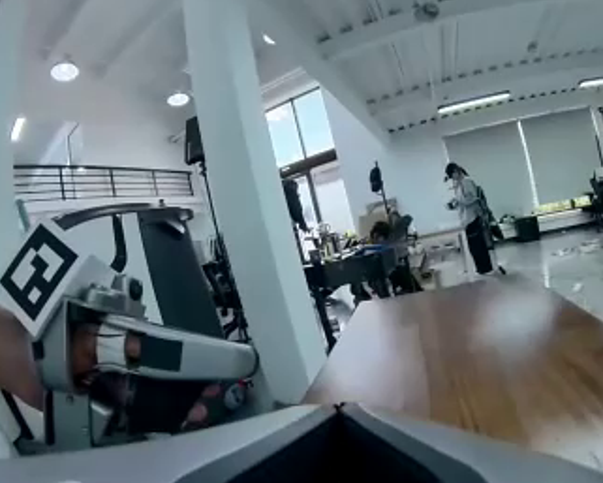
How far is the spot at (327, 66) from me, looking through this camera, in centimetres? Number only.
261.1

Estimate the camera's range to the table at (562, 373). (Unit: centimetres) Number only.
29.6

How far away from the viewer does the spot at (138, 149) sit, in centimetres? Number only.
644.9

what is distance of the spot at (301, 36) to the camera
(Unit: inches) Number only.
85.1

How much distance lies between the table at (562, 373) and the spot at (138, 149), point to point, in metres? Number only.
7.928

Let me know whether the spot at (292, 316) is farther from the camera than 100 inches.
no

